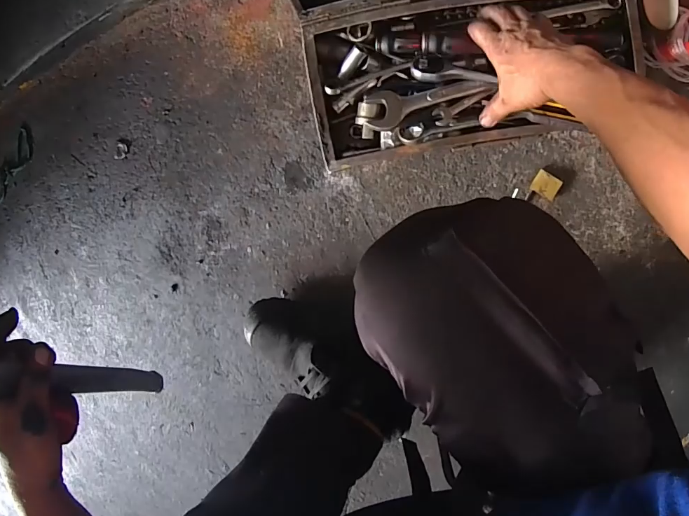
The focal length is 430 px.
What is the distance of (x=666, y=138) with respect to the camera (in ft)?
0.74

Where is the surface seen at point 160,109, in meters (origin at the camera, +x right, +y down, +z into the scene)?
(-0.287, -0.208, 0.573)

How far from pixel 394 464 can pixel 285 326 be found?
0.896 feet

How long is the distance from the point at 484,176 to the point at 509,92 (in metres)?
0.16

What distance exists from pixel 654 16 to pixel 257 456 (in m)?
0.97

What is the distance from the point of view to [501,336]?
0.26 m

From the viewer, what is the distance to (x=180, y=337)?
710 mm

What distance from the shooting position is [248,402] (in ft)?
2.35

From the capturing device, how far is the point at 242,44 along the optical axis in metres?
0.52

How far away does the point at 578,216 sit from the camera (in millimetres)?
530

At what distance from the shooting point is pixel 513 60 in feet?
1.21

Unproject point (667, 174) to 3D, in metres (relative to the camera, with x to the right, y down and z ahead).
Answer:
(0.217, -0.059, 0.231)

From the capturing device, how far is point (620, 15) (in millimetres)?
405

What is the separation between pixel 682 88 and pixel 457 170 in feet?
1.16

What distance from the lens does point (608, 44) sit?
1.398 feet

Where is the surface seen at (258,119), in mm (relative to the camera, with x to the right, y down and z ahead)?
(-125, -182, 560)
